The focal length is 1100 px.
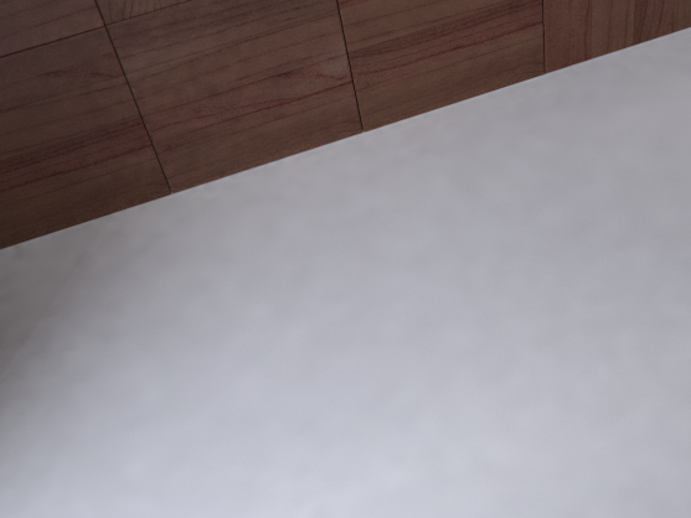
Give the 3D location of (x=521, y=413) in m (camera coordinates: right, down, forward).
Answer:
(0.22, 0.19, 1.37)

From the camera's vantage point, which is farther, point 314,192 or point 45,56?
point 314,192

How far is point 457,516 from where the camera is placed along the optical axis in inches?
50.7

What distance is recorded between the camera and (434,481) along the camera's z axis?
132 cm

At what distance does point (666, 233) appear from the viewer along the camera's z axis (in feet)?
5.02

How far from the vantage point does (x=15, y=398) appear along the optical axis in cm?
152

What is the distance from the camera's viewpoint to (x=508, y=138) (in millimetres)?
1712

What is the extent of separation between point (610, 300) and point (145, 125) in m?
0.72

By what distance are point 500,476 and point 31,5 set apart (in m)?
0.85

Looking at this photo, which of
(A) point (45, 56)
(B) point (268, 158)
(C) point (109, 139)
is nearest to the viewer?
(A) point (45, 56)

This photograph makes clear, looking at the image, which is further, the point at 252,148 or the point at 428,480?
the point at 252,148

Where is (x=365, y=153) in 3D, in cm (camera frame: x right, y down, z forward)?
(3, -17, 174)

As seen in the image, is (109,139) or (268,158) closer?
(109,139)

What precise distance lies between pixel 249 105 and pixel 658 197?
2.03 feet

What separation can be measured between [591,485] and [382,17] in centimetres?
75

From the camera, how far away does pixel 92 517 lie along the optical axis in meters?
1.37

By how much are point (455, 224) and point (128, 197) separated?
0.51 m

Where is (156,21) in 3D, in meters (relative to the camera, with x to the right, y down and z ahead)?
(-0.25, -0.32, 1.53)

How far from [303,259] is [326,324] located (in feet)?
0.43

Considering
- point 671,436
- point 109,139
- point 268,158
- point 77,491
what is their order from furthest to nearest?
point 268,158
point 109,139
point 77,491
point 671,436

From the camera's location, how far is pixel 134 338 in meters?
1.56

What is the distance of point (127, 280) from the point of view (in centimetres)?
164

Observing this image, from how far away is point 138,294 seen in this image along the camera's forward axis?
1614 mm
